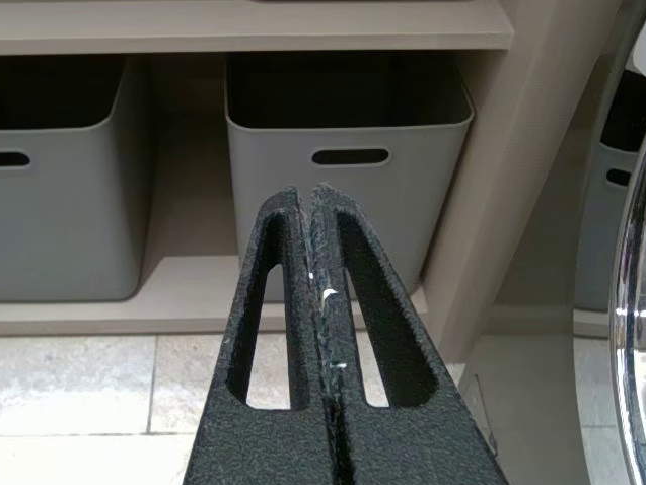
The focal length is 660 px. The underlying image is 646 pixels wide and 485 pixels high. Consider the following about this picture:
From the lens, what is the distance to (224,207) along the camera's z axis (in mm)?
995

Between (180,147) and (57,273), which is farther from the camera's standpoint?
(180,147)

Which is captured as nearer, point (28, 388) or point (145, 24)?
point (145, 24)

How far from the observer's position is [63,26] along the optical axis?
0.564 meters

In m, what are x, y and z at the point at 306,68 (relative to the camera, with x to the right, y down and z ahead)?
(-0.024, -0.226, 0.850)

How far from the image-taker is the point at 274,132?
0.660 metres

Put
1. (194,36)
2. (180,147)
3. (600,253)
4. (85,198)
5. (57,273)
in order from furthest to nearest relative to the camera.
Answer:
(180,147)
(57,273)
(85,198)
(194,36)
(600,253)

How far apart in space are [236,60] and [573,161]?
429 mm

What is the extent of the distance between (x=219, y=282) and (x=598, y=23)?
565 mm

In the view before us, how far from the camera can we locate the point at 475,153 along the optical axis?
706mm

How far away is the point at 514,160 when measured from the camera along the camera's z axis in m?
0.642

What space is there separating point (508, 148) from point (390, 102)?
284 millimetres

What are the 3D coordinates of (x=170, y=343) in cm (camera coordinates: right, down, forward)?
(-20.8, 13.6, 87.3)

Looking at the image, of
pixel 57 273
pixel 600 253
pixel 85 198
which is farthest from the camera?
pixel 57 273

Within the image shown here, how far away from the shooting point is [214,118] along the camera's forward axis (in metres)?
1.130

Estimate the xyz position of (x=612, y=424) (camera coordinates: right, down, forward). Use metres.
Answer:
(0.183, 0.116, 0.443)

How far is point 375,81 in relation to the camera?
2.885 feet

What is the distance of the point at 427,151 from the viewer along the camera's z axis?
70.5 cm

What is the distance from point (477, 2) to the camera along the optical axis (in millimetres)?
633

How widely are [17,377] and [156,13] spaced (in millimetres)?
507

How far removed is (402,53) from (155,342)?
1.641ft

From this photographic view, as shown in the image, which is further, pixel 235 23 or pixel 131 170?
pixel 131 170

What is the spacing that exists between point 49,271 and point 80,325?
0.094 metres
